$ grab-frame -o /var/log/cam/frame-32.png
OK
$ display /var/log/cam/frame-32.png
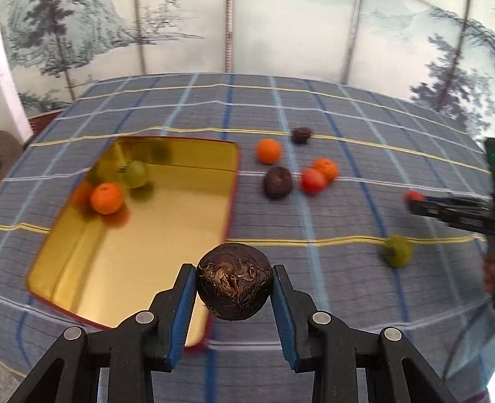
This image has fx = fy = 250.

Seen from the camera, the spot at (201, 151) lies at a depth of 30.9 cm.
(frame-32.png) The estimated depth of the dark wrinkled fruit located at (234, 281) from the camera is 9.9 cm.
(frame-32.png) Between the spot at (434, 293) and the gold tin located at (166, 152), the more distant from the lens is the gold tin located at (166, 152).
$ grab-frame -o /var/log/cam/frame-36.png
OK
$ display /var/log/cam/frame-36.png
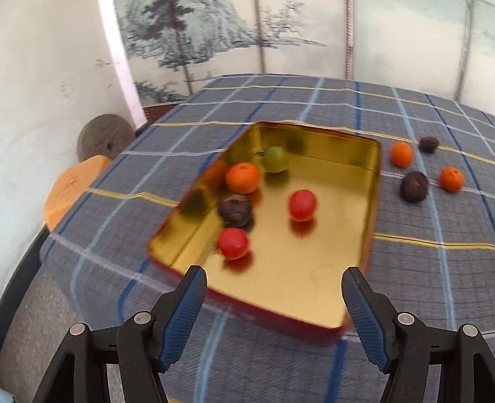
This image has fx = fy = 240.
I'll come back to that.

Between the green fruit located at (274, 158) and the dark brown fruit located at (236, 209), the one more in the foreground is the dark brown fruit.
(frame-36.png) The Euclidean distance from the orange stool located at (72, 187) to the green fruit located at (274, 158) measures 80.1 cm.
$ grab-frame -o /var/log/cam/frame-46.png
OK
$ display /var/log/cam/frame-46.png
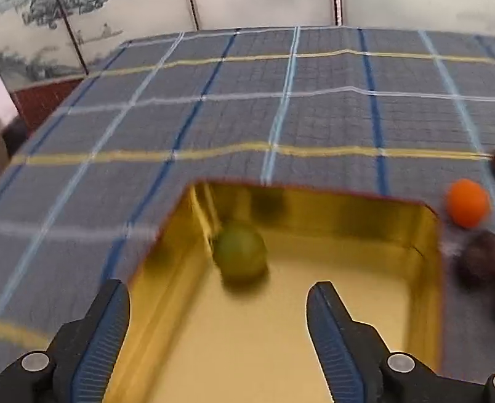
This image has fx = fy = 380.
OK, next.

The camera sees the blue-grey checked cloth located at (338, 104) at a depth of 40.3 cm.
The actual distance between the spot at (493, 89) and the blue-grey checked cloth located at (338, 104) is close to 21.6 cm.
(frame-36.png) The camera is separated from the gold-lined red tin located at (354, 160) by 29.6 cm.
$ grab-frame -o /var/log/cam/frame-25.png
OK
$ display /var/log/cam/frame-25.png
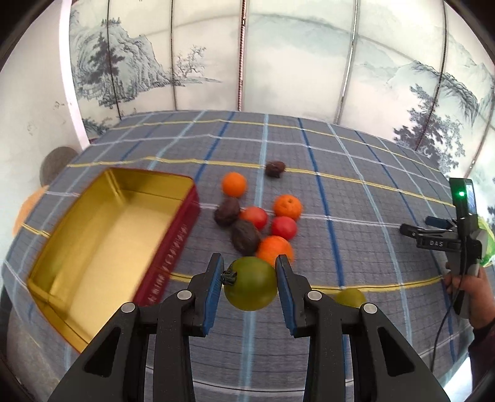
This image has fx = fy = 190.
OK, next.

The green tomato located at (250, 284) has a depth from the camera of 10.4 cm.
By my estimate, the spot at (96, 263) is 18.5 cm from the camera.
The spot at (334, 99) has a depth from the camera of 74.1 cm.
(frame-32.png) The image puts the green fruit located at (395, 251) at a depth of 23.0 cm.
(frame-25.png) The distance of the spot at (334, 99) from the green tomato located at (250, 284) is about 95.3 cm.
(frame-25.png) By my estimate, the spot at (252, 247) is 19.4 cm from the camera.
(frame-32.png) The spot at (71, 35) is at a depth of 80.9 cm.
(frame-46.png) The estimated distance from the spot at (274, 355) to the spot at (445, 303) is 12.1 cm.
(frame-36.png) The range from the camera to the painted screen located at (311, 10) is 74.9 cm.
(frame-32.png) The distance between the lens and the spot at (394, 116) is 53.7 cm.
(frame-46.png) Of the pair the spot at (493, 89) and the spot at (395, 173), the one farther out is the spot at (493, 89).
